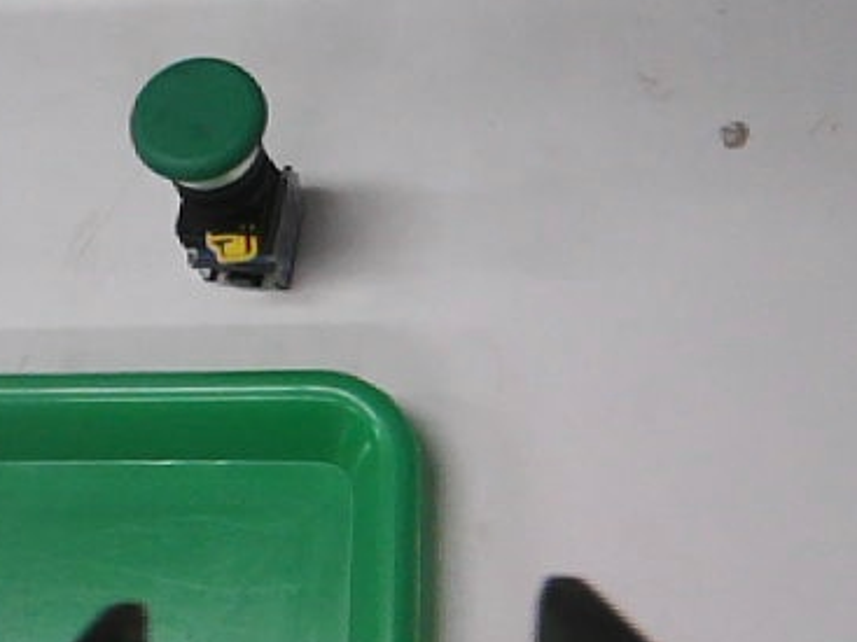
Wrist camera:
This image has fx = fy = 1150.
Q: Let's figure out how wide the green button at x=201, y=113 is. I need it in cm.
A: around 3.8 centimeters
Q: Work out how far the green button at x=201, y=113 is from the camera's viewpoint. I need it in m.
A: around 0.314 meters
